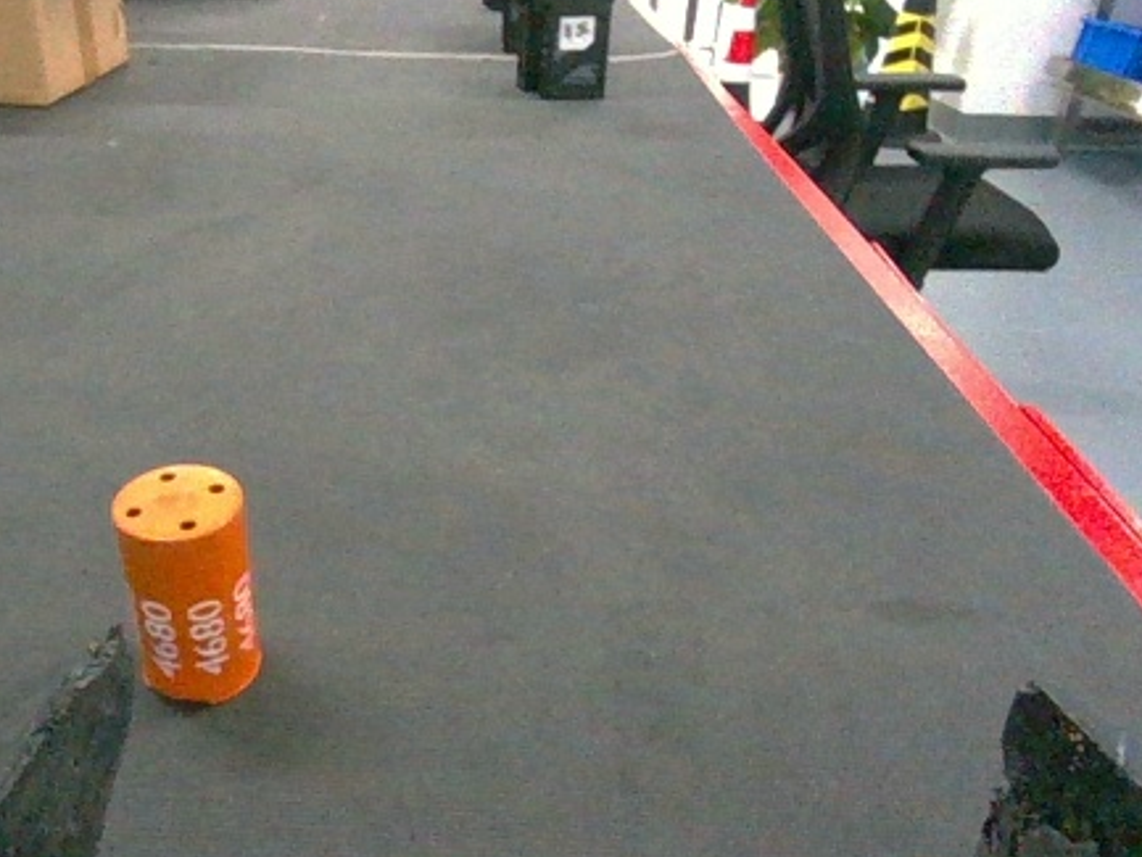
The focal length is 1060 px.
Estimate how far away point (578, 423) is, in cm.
58.6
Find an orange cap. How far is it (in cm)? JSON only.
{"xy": [183, 539], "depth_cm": 34.8}
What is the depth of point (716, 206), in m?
0.916
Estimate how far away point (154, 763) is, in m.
0.368
